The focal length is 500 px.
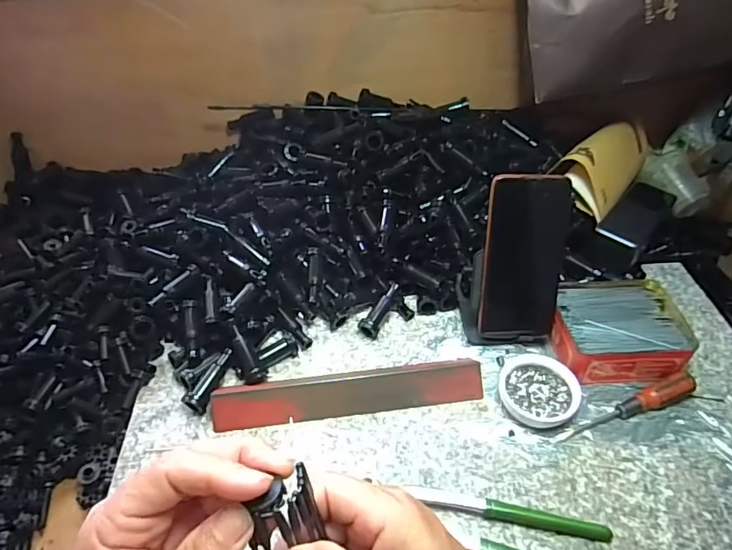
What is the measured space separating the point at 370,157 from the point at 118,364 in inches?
14.86

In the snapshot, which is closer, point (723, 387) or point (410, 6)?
point (723, 387)

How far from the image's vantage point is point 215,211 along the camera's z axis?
61.0 cm

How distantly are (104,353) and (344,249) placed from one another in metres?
0.277

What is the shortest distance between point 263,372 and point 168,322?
0.121 m

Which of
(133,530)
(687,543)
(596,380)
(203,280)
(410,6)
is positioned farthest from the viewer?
(410,6)

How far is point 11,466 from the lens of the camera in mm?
462

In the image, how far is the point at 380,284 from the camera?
23.42 inches

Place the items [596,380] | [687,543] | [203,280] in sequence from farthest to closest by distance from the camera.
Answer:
[203,280] → [596,380] → [687,543]

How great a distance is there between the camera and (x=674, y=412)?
0.489 meters

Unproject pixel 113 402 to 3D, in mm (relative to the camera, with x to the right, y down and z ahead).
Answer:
(-254, 128, 505)

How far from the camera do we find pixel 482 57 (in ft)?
2.314

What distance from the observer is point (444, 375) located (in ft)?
1.651

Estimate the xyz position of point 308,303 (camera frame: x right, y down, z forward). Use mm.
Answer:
(-65, 32, 567)

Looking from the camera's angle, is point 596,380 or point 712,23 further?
point 712,23

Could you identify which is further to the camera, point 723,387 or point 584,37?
point 584,37

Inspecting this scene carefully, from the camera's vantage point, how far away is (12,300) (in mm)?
529

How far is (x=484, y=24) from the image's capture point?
26.81 inches

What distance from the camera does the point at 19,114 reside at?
0.721 m

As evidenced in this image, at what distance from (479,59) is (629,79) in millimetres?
200

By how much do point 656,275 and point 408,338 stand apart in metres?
0.334

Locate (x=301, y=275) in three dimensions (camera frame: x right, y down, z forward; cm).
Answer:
(-7.7, 0.1, 59.5)

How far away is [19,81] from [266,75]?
346 mm
